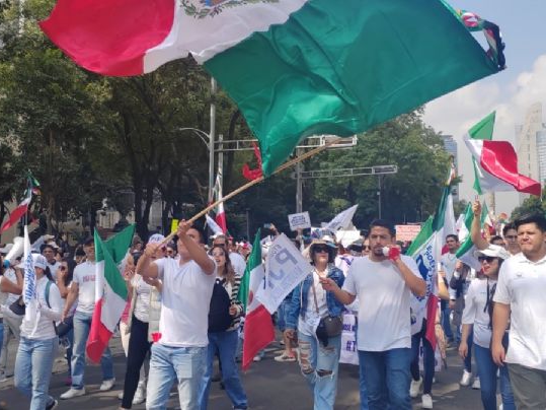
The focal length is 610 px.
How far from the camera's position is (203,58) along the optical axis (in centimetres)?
473

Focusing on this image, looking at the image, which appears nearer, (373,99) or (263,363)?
(373,99)

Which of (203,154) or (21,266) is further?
(203,154)

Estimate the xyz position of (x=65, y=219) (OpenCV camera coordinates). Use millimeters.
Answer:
(-9961, 705, 29143)

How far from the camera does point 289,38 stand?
4.70 meters

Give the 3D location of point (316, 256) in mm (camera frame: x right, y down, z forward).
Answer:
(408, 480, 5738)

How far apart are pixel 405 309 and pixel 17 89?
64.1ft

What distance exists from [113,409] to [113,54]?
12.9 ft

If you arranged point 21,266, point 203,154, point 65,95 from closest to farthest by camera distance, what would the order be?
1. point 21,266
2. point 65,95
3. point 203,154

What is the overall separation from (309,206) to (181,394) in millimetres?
45032

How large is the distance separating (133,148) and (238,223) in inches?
805

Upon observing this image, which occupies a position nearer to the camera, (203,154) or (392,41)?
(392,41)

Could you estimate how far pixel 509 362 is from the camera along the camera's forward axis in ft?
13.9

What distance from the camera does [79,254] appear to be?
10063 millimetres

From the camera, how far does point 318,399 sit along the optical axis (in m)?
5.46

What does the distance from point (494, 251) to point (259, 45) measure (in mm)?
3087

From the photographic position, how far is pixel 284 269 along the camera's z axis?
18.7 feet

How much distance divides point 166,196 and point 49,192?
321 inches

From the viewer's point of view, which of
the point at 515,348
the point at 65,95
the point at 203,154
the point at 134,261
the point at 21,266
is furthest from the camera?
the point at 203,154

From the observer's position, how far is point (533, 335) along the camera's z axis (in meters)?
4.12

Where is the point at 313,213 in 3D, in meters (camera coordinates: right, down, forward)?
(3.30, 0.70, 49.94)

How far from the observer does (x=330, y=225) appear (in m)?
11.8

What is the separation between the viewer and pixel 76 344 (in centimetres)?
736
